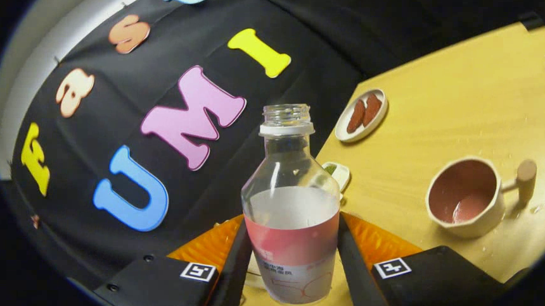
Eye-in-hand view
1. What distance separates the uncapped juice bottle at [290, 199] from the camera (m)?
Around 0.108 m.
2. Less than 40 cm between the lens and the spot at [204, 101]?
No.
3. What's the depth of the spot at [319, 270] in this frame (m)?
Around 0.119 m.
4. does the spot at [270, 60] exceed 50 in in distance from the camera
No.
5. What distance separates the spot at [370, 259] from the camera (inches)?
Around 3.3 in.
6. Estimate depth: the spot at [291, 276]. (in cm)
Around 11.6 cm.
